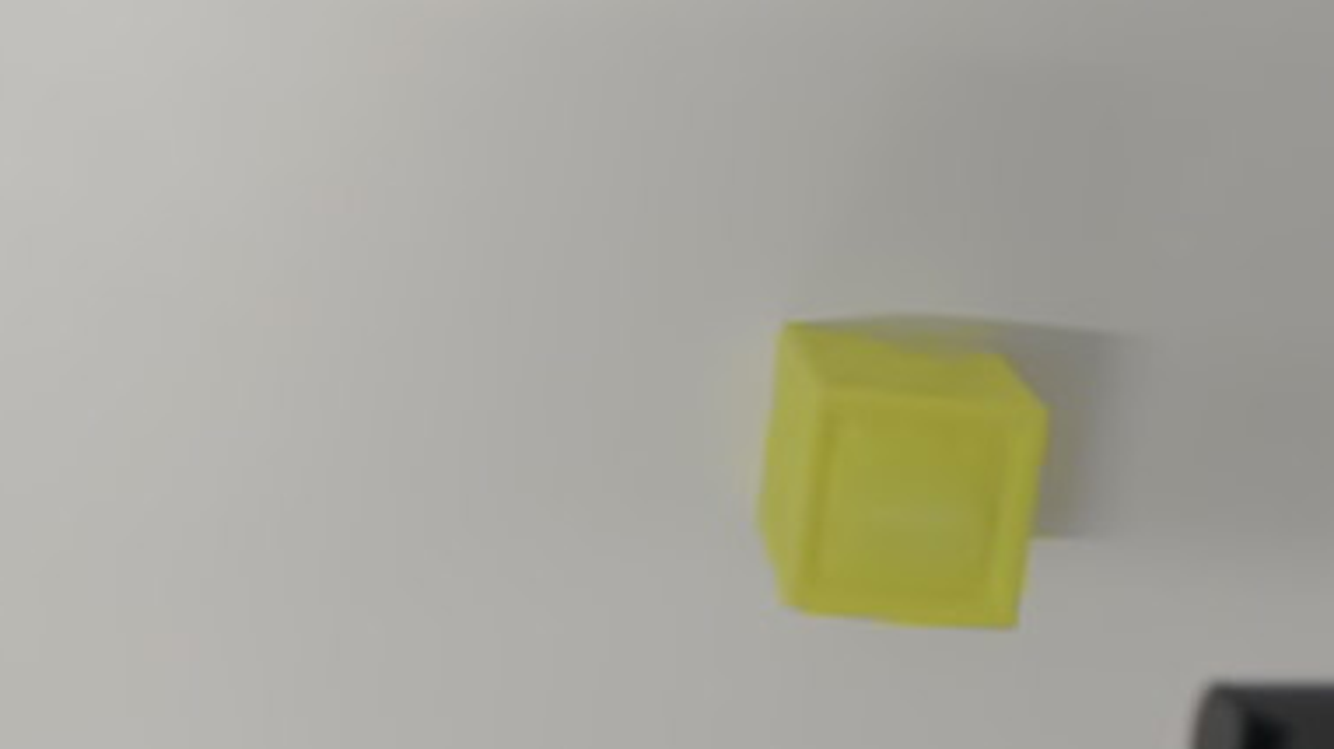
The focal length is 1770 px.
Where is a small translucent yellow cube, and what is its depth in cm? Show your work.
Location: (905, 477)
Edges: (882, 620), (919, 339)
Size in pixels = √((919 - 882)² + (620 - 339)²) = 283 px
Physical size ≈ 7.1 cm
Depth = focal length · physical size / size in pixels = 1770 · 7.1 / 283 = 44.4 cm
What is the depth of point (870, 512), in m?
0.41
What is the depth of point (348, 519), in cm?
46.6
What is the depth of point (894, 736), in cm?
47.7
